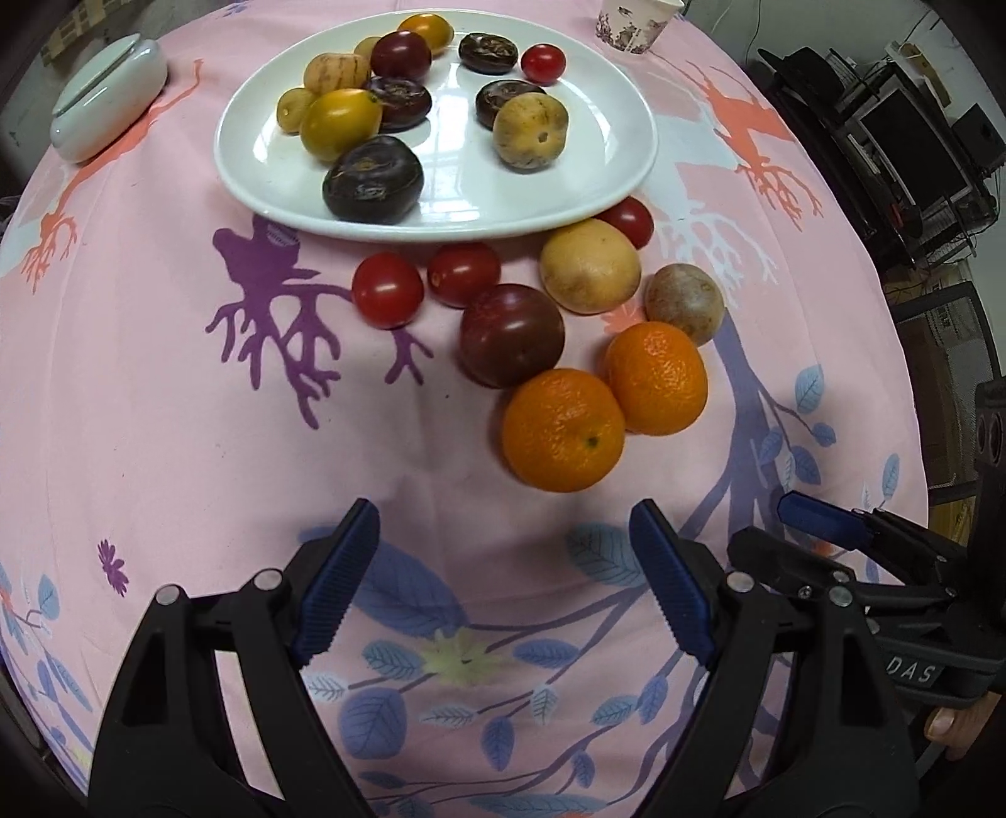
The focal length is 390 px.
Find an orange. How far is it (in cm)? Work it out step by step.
Location: (564, 424)
Opposite edges: (563, 369), (563, 492)
Apparent span = 492 - 369 = 123 px
Physical span: about 4.3 cm
Distance from the camera = focal length * physical span / apparent span = 390 * 4.3 / 123 = 13.6 cm
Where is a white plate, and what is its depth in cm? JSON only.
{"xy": [473, 197], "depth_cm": 16.9}
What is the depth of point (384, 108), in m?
0.154
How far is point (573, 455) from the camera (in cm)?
12.6
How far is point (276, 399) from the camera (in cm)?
14.1
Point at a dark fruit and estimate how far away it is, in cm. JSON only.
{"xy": [375, 183], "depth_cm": 13.5}
